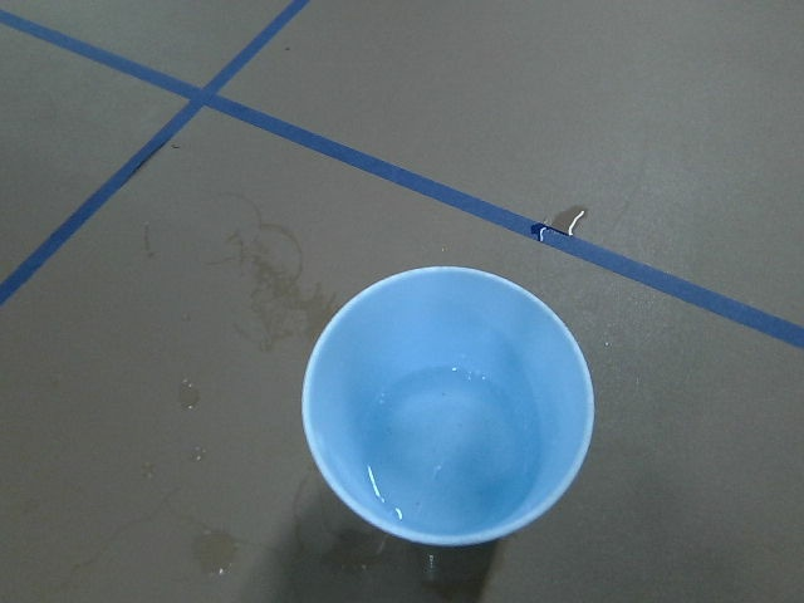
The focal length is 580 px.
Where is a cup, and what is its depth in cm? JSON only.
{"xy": [447, 407], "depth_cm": 22.9}
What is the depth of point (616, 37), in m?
0.342
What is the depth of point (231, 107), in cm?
33.1
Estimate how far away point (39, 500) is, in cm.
22.9
